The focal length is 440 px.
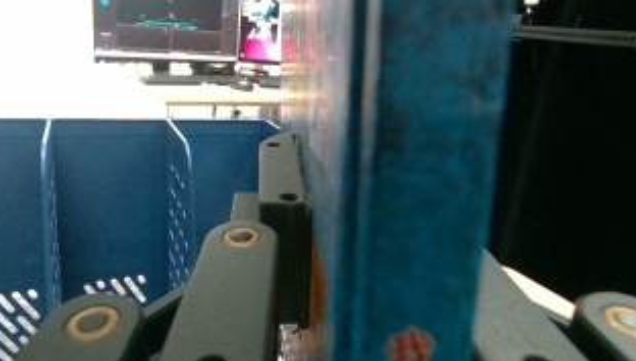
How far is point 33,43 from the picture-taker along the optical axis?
5.600 feet

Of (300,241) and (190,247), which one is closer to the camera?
(300,241)

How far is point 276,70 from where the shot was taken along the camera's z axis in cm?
202.5

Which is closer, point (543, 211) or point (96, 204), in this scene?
point (96, 204)

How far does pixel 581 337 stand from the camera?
64 mm

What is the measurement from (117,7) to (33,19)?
465 millimetres

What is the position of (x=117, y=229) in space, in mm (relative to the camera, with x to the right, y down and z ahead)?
(-160, 39, 341)

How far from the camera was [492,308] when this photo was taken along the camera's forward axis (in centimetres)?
6.5

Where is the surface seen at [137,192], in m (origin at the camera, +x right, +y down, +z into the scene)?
(-0.142, 0.010, 0.339)

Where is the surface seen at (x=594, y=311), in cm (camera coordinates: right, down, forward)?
(3.9, 1.8, 6.5)

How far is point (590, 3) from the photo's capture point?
4.633 feet

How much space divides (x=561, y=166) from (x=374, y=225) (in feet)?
5.56

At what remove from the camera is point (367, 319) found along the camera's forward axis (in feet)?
0.17

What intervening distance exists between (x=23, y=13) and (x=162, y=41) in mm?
580

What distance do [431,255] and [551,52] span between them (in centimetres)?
167.5

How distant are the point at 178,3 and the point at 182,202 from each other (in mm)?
1626

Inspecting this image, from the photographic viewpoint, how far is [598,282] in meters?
1.48

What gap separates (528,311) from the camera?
6.4 cm

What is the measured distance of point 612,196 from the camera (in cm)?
141.5

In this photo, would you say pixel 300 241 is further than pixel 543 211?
No

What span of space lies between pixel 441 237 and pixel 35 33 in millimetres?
2108

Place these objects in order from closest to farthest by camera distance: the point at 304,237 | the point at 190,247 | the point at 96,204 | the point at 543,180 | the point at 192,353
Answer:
the point at 192,353 → the point at 304,237 → the point at 190,247 → the point at 96,204 → the point at 543,180

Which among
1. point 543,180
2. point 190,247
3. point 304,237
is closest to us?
point 304,237
